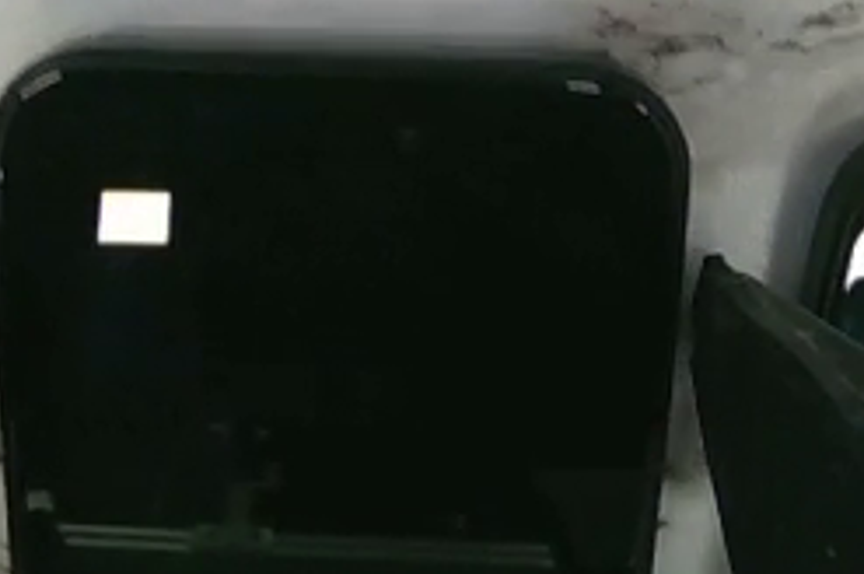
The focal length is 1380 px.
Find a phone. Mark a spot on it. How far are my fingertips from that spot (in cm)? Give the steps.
Where the fingertips would meet: at (323, 312), depth ≈ 14.9 cm
Phone: at (341, 232), depth ≈ 14.2 cm
Ahead = object depth − fingertip depth = 14.2 − 14.9 = -0.7 cm
Right of the fingertips ≈ 0.2 cm
Down from the fingertips ≈ -0.9 cm
Distance = √(ahead² + right² + down²) = √((-0.7)² + 0.2² + (-0.9)²) = 1.2 cm
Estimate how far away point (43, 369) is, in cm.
14.7
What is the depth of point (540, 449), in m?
0.149
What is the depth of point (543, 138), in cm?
13.9
